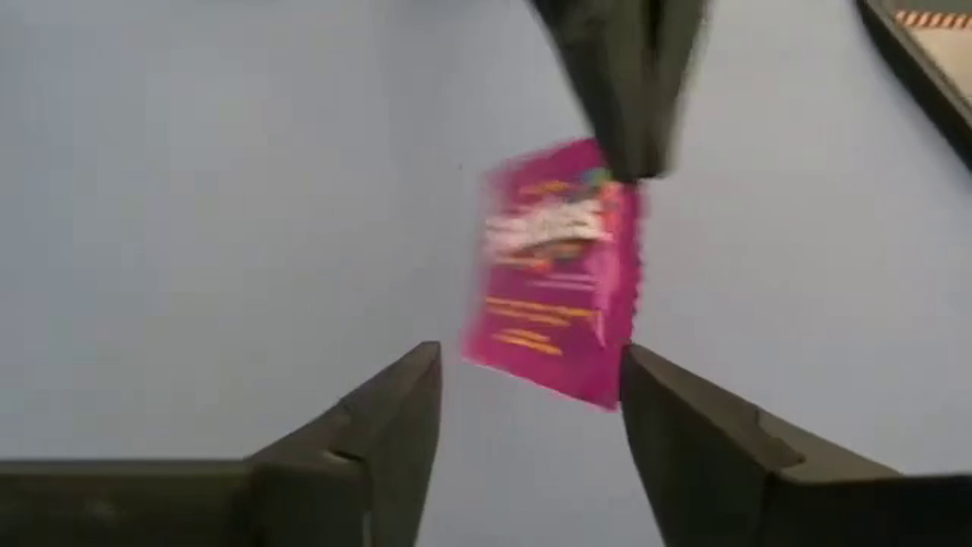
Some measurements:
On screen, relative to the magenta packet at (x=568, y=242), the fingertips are lower.
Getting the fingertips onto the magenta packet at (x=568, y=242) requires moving 0.009 m right, 0.020 m up and 0.023 m forward.
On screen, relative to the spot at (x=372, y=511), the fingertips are higher.
